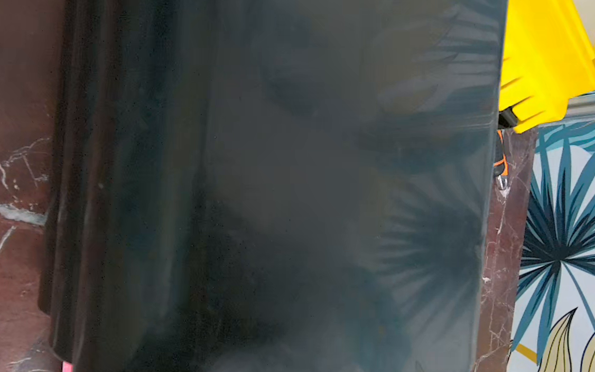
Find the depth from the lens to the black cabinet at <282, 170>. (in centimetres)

The camera is 10.7 centimetres from the black cabinet at <282, 170>.

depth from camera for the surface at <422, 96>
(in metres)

Somewhere near 0.154 metres.

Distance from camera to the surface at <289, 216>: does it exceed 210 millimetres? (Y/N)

N

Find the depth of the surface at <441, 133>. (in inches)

It's roughly 6.4 inches from the lens.

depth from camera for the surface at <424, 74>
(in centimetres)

Roughly 15.5 centimetres from the viewpoint.

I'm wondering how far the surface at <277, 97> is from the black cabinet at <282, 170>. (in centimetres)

Looks like 2.0 centimetres.

